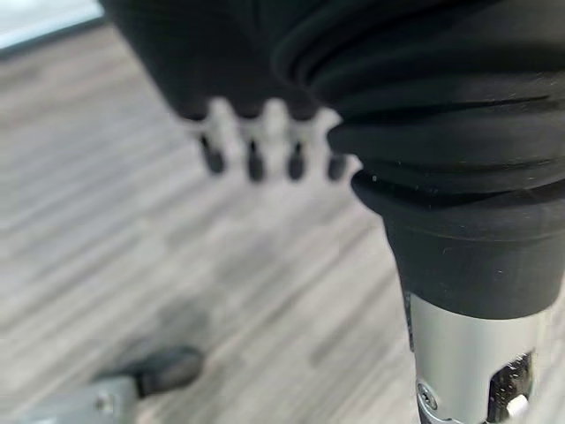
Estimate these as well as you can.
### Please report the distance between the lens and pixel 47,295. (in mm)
520 mm.

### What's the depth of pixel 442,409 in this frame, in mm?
127 mm.

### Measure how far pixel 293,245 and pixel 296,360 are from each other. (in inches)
I'd say 9.6 in.

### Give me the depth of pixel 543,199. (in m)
Approximately 0.065 m.

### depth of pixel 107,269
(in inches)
About 21.8 in from the camera.

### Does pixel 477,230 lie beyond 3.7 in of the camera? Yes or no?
no

